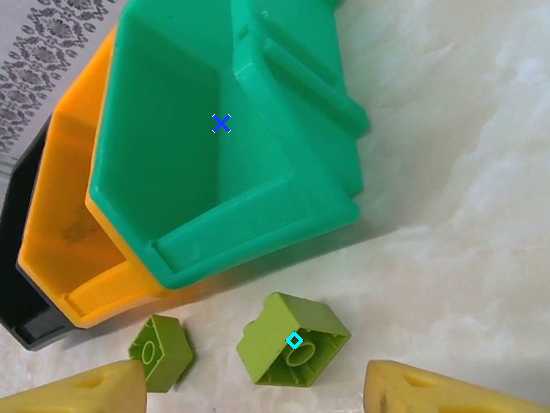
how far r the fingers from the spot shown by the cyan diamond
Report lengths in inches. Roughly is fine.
about 3 in
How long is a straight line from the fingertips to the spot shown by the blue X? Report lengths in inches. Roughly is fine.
about 9 in
